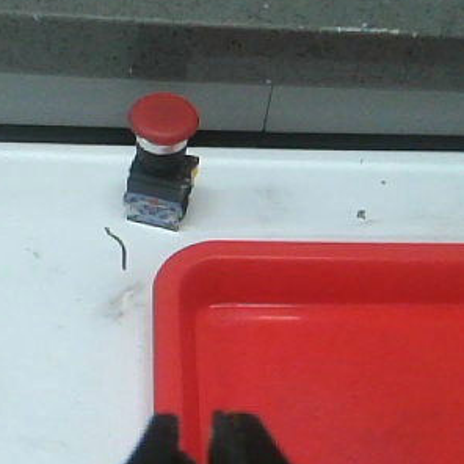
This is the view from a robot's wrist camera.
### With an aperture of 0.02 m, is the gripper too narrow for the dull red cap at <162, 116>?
yes

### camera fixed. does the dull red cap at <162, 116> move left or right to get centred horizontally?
right

